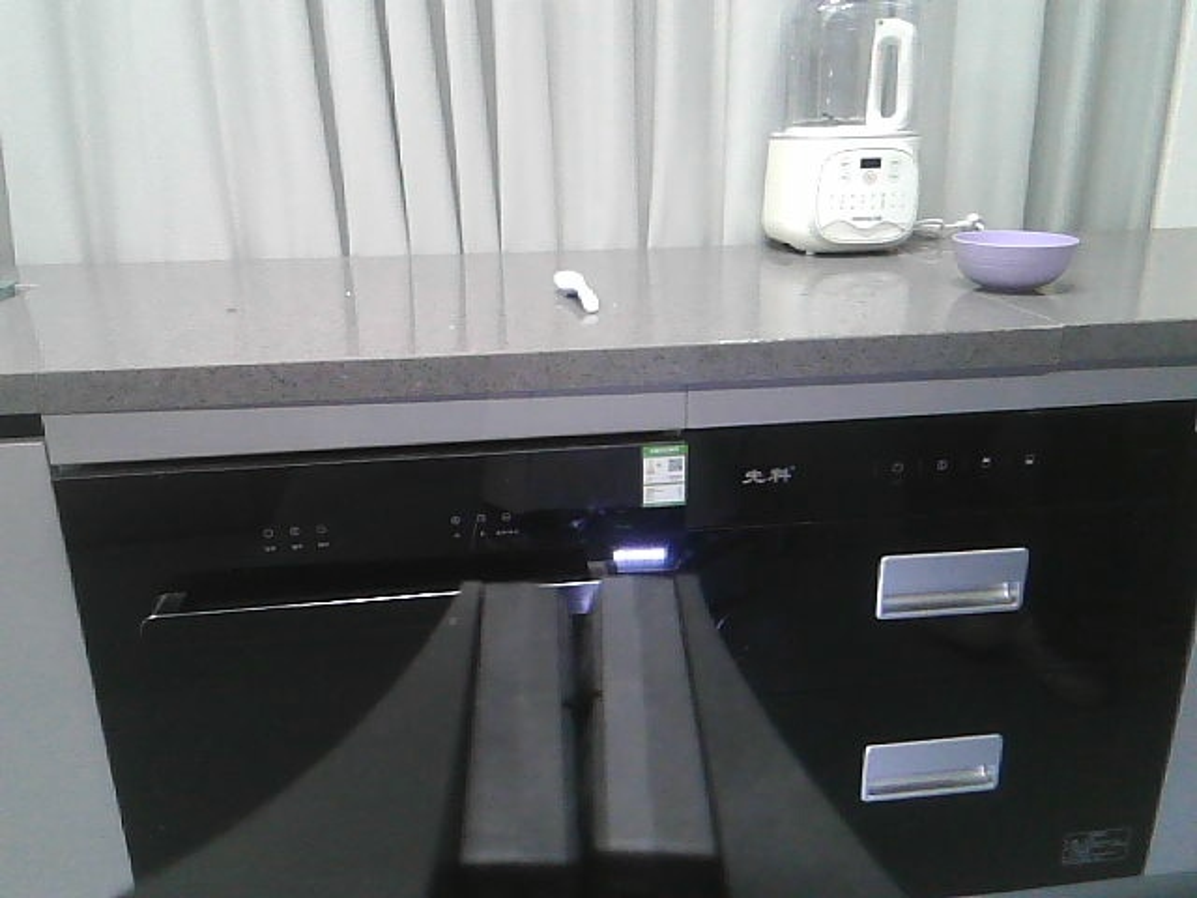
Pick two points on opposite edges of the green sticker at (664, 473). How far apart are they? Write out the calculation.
Actual size ≈ 6.5 cm
Edges: (664, 444), (664, 506)
Size in pixels = 506 − 444 = 62 px
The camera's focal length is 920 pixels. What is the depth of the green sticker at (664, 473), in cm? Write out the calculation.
Depth = focal length × actual size / size in pixels = 920 × 6.5 / 62 = 96.5 cm
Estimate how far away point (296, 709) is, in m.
0.942
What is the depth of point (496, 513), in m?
0.911
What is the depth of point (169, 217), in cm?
142.5
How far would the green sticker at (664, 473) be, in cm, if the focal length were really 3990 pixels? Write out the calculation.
Depth = focal length × actual size / size in pixels = 3990 × 6.5 / 62 = 418.3 cm
